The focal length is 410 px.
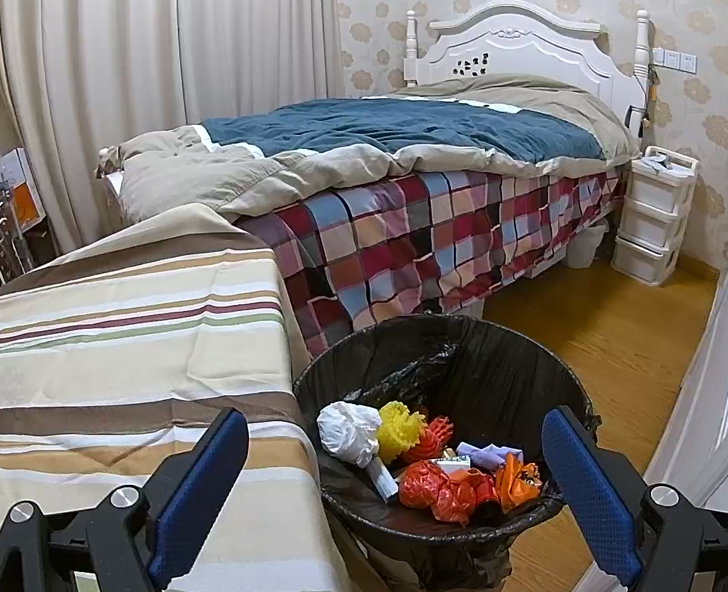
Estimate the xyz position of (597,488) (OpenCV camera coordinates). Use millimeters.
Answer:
(50, 42, 71)

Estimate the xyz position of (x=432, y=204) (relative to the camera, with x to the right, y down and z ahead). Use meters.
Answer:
(0.139, -0.190, 0.826)

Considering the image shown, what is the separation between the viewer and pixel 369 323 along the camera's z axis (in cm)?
80.7

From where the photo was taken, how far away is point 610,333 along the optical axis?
126.6cm

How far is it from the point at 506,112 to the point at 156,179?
1.372 metres

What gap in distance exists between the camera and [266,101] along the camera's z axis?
2.209m

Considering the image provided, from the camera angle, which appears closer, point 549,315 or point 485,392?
point 485,392

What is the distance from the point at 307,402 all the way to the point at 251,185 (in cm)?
36.9

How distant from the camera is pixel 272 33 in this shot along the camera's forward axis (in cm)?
202.0

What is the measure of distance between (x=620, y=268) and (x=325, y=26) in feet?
7.373

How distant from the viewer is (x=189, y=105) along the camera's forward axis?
1.842 m

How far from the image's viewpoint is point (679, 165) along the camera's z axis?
1.369 metres

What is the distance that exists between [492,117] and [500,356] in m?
1.143

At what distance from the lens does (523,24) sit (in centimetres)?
175.0

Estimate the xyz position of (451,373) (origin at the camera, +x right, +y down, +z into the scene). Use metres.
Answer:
(0.098, 0.088, 0.451)

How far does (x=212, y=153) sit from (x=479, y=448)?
0.750m

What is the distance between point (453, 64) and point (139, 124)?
1.848 meters

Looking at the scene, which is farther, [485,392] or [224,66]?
[224,66]

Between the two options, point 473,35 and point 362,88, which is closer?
point 473,35

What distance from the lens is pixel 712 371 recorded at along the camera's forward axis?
515 mm

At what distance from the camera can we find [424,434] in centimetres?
39.5

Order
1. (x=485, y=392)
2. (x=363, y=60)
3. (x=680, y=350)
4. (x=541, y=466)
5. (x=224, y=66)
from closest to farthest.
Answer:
(x=541, y=466), (x=485, y=392), (x=680, y=350), (x=224, y=66), (x=363, y=60)

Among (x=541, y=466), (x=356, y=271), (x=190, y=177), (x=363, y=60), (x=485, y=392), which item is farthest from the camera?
(x=363, y=60)
